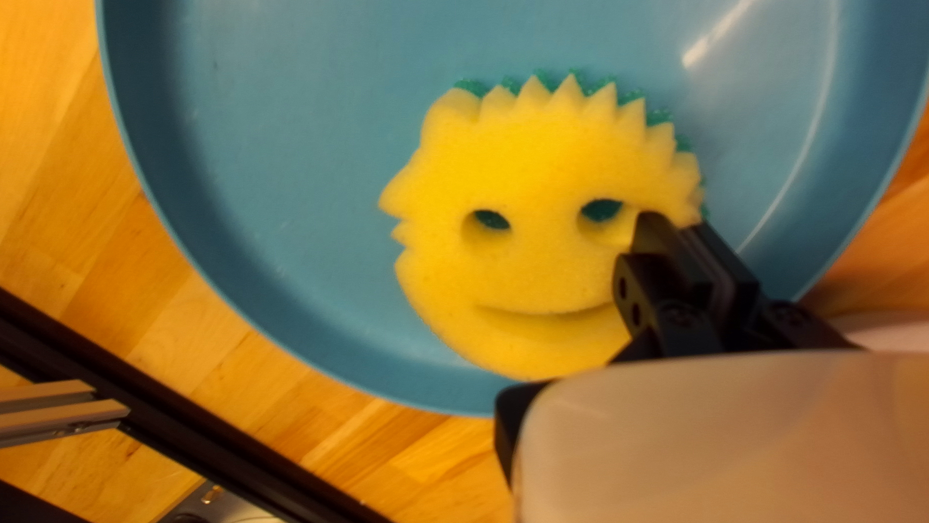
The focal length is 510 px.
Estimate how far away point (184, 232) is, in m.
0.19
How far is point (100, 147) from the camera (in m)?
0.20
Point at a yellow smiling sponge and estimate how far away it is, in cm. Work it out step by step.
Position in the image: (542, 262)
Edges: (453, 350), (614, 83)
Apparent size = √((614 - 453)² + (350 - 83)²) = 312 px
Real size ≈ 10.0 cm
Depth = focal length · real size / apparent size = 510 · 10.0 / 312 = 16.3 cm
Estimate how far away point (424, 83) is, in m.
0.18
